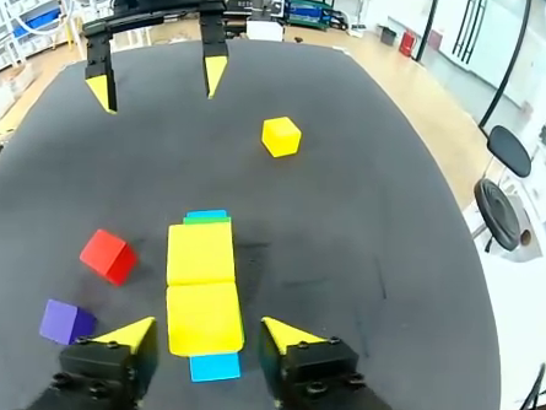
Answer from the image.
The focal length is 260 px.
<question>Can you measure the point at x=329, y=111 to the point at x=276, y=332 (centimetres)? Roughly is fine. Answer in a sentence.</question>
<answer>My estimate is 33 cm.</answer>
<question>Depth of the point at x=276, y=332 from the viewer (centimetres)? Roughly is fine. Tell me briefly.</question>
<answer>Depth: 9 cm.</answer>
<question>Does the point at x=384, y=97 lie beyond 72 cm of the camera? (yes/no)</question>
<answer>no</answer>
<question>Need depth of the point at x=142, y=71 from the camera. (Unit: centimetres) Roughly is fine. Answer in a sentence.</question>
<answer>Its depth is about 37 cm.</answer>
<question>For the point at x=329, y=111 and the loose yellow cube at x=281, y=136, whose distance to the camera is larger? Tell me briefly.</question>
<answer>Looks like the point at x=329, y=111.</answer>
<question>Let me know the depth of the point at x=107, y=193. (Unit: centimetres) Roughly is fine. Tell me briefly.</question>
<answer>Roughly 22 cm from the viewpoint.</answer>
